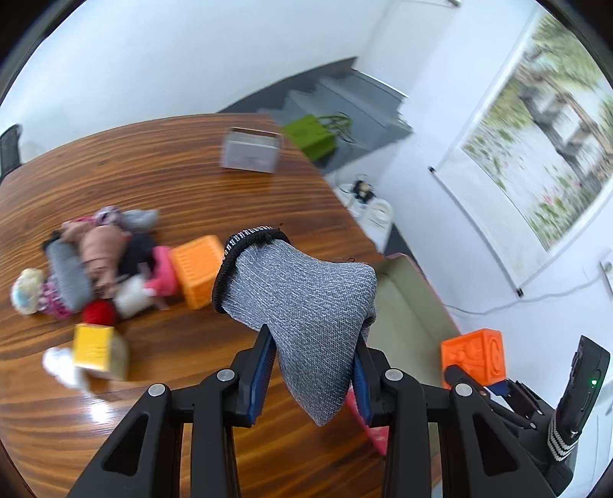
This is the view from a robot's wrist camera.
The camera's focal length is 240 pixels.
Range to the spot at (424,169)? Round it. Answer: Roughly 44 in.
am i right that the spot at (323,392) is further from camera than the spot at (351,174)
Reply YES or NO. Answer: NO.
i need the depth for the spot at (444,136)
Round it. Answer: 37 in from the camera.
What is the distance between the camera and the spot at (404,194)? Round it. Answer: 51 in or so.
Find which of the spot at (412,356) and the spot at (292,98) lies farther from the camera. Answer: It's the spot at (292,98).
Can you measure the spot at (351,174) to the spot at (412,356)? Round it. Answer: That's roughly 48 in.
